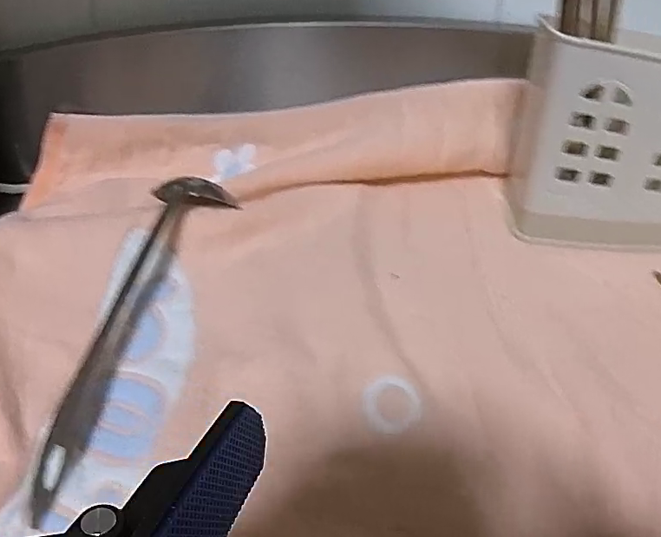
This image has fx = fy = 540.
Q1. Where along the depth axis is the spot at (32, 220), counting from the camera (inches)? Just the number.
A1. 12.0

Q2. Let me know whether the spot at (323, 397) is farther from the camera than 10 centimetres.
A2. Yes.

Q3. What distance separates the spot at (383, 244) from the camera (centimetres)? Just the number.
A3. 33.8

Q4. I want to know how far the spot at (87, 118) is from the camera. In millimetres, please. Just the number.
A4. 390

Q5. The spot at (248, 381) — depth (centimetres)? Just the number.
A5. 25.8

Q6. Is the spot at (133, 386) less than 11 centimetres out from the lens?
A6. No.

